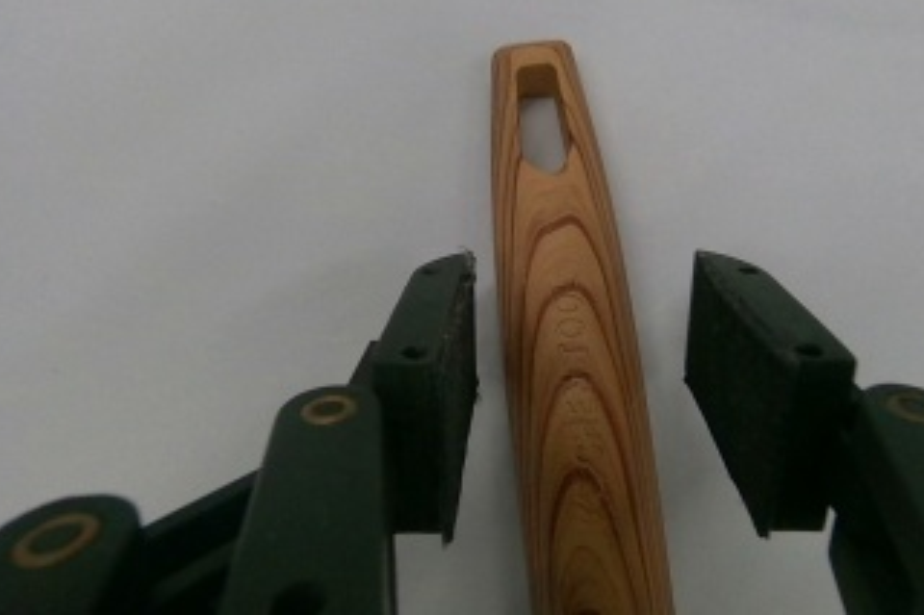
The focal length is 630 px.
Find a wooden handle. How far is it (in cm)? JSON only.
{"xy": [573, 356], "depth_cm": 9.8}
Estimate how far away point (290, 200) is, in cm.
12.6
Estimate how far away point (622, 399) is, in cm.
9.5
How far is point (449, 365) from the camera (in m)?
0.078
